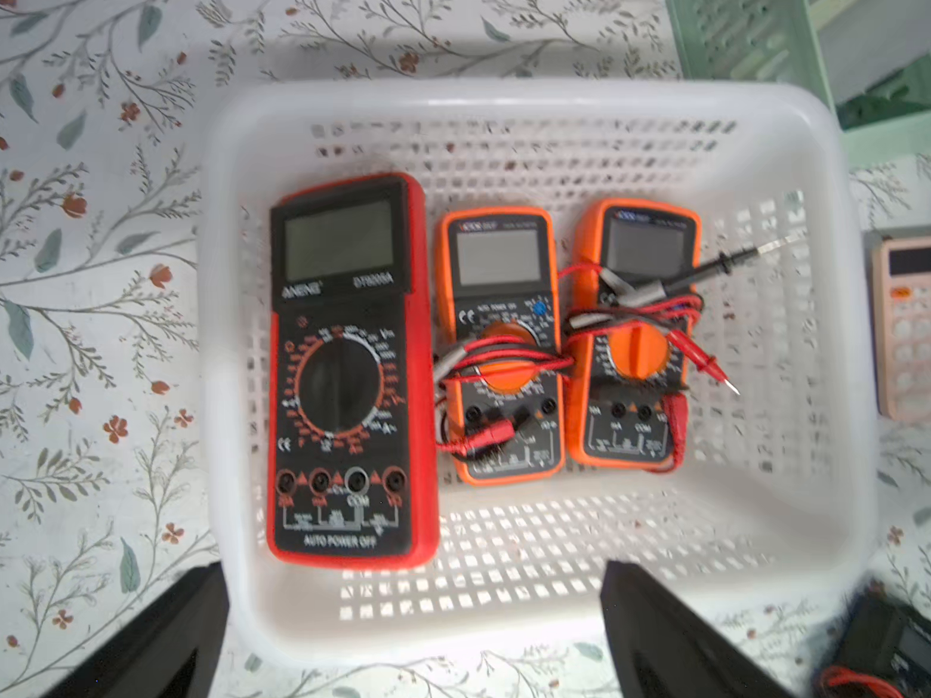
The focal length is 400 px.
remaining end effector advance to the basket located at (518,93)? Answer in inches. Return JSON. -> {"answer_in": 7.0}
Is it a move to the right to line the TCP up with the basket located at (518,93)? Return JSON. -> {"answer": true}
